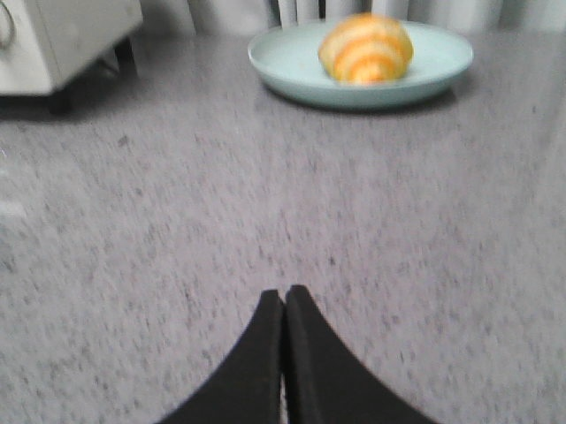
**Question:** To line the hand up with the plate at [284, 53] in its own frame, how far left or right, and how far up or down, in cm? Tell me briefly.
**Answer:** Move 0.3 cm to the right and 5.8 cm up.

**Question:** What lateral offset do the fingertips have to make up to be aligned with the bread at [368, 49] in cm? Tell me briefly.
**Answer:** It comes to 7.3 cm to the right.

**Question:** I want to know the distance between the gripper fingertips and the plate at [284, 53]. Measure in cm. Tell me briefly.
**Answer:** That's about 39.5 cm.

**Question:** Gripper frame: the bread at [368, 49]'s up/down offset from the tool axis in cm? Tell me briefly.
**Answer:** 6.4 cm up.

